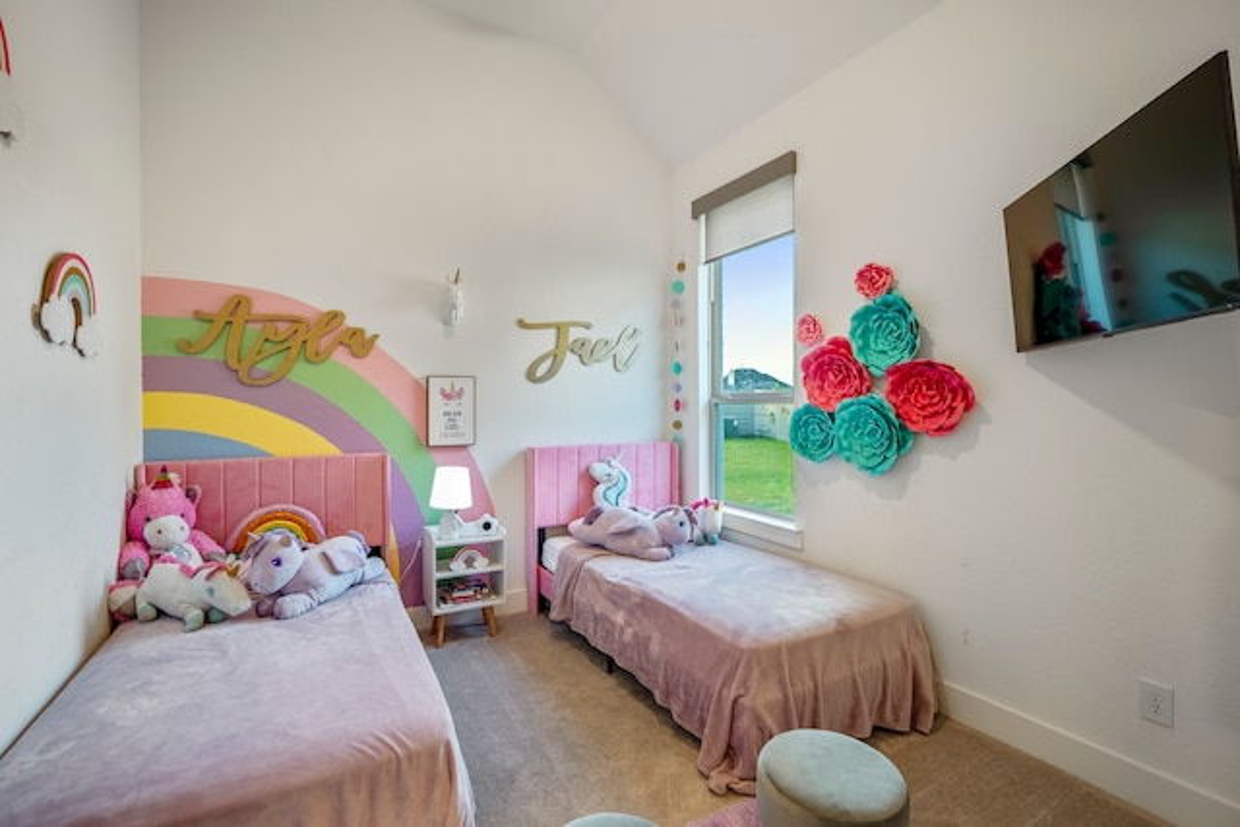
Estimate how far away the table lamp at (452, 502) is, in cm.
296.9
